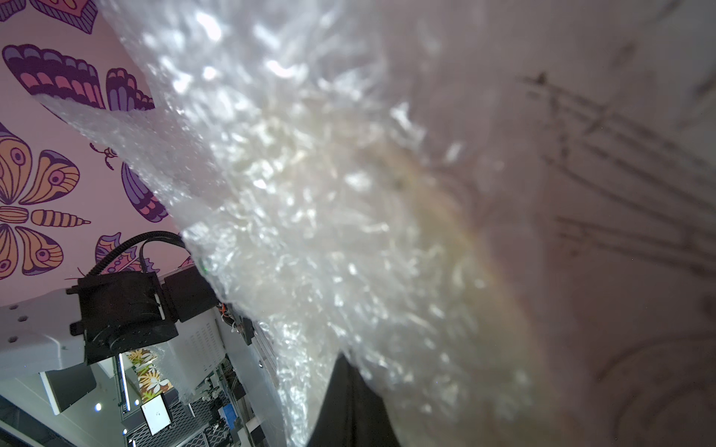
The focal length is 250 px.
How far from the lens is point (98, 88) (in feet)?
1.390

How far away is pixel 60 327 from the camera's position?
0.823ft

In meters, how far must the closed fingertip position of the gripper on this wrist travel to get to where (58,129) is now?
0.616

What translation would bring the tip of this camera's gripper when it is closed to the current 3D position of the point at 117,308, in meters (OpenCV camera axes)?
(-0.271, 0.045, 0.193)

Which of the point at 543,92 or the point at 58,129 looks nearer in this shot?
the point at 543,92

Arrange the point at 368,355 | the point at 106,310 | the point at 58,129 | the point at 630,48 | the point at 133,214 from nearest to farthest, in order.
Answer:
the point at 630,48
the point at 368,355
the point at 106,310
the point at 58,129
the point at 133,214

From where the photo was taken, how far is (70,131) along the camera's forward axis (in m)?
0.427

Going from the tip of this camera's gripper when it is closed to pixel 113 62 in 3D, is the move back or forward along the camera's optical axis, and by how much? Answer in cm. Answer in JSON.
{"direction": "forward", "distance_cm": 32.6}

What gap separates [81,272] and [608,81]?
0.803m

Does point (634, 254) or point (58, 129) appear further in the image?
point (58, 129)

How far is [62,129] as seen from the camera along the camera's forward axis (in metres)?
0.419

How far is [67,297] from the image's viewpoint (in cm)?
27.3

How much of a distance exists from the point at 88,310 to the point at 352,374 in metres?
0.352

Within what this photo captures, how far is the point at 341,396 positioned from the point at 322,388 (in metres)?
0.030

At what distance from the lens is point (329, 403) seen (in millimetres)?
68

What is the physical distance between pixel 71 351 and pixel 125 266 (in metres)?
0.375

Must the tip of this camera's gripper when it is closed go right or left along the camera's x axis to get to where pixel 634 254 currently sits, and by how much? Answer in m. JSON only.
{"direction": "right", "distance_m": 0.044}

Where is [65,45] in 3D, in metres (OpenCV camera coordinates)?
(-0.436, -0.247, 0.380)

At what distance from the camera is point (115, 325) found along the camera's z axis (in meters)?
0.275

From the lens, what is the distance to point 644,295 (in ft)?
0.132

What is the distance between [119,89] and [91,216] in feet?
0.798

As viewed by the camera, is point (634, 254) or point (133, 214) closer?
point (634, 254)

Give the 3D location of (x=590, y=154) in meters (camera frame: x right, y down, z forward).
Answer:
(0.038, -0.010, 0.040)

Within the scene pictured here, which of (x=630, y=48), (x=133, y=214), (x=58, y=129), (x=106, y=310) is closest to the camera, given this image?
(x=630, y=48)

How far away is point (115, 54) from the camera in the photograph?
16.49 inches

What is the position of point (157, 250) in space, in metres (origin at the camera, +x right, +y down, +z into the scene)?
(-0.455, 0.069, 0.586)
